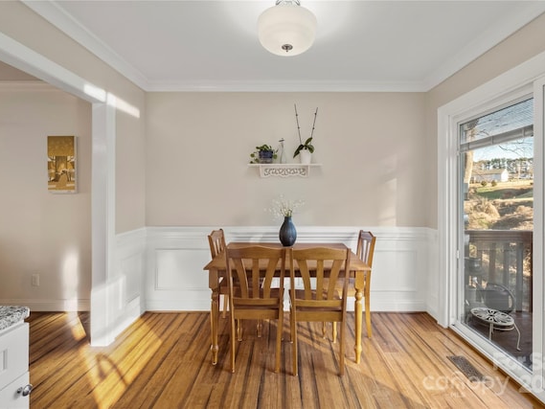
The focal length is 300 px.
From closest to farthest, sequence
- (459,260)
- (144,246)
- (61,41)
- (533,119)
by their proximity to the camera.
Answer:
(533,119)
(61,41)
(459,260)
(144,246)

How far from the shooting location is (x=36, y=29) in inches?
82.5

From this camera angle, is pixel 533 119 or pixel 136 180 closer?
pixel 533 119

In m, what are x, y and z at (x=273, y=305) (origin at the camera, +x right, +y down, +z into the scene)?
(0.01, 0.77, 2.32)

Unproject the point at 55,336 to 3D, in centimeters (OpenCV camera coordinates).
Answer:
(-206, 126, 296)

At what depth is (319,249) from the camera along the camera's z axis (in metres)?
2.13

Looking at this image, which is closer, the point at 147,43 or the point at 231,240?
the point at 147,43

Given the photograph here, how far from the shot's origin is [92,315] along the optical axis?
2.77 meters

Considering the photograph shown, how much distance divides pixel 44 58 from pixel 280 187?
230cm

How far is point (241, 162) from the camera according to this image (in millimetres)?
3541

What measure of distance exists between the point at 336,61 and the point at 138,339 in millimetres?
3260

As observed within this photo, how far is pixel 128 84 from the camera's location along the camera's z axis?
10.5 ft

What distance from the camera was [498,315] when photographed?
2.42 metres

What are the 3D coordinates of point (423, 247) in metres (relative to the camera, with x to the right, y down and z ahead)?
(1.76, 0.50, 3.42)

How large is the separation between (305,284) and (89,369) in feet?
5.93

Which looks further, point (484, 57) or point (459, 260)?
point (459, 260)

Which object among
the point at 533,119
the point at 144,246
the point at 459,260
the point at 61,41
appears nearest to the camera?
the point at 533,119

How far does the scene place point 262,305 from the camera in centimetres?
233

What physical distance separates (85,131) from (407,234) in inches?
151

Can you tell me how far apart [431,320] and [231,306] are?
2.27 meters

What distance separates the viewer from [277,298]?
7.72 feet

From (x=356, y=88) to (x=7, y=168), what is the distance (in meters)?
4.06

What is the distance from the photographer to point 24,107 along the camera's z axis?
3.50m
